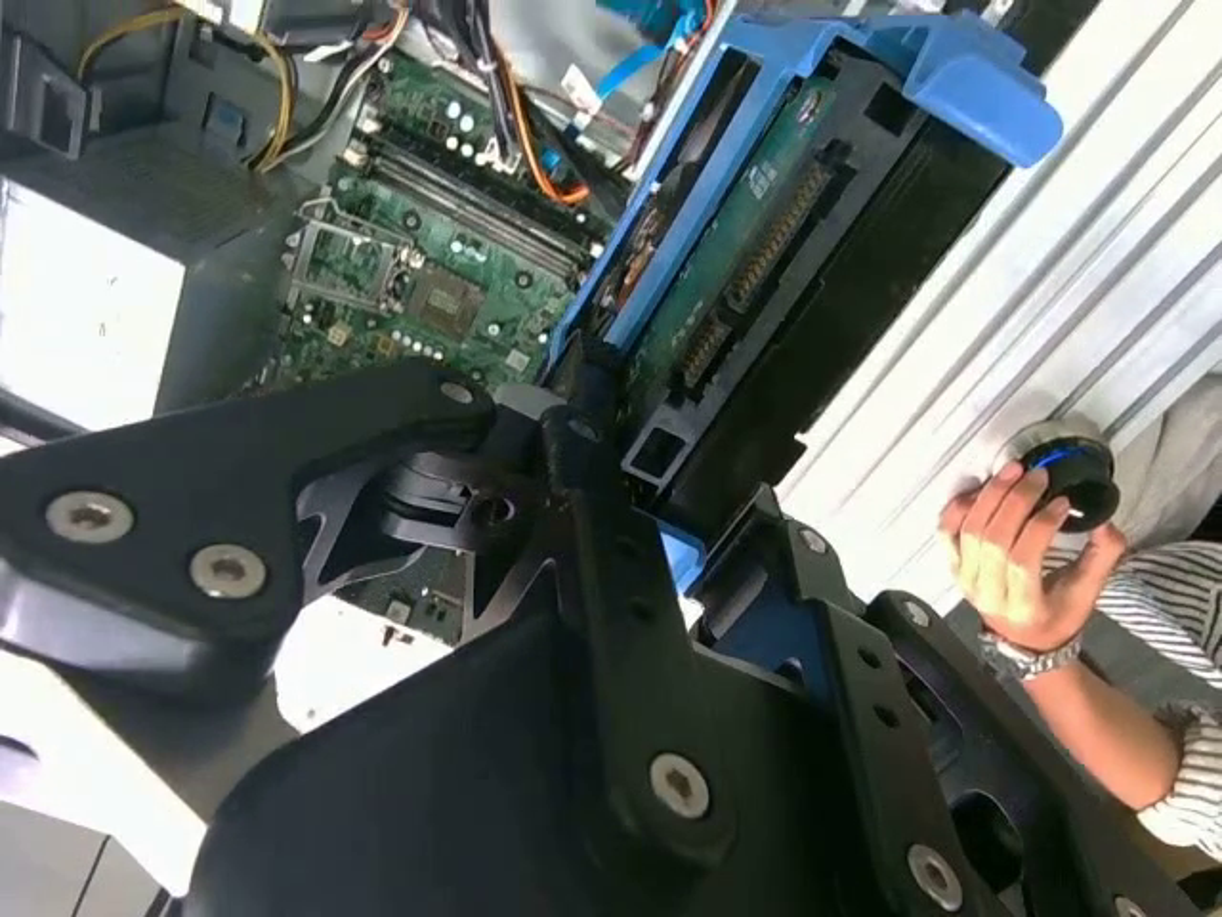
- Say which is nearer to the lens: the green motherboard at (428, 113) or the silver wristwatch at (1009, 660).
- Looks like the green motherboard.
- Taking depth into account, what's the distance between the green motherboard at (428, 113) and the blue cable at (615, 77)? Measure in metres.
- About 0.12 m, straight-line.
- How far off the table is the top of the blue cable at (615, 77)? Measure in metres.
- Its top is 0.08 m up.
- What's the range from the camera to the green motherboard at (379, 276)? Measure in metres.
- That's 0.47 m.
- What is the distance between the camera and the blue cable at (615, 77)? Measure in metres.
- The camera is 0.36 m from the blue cable at (615, 77).
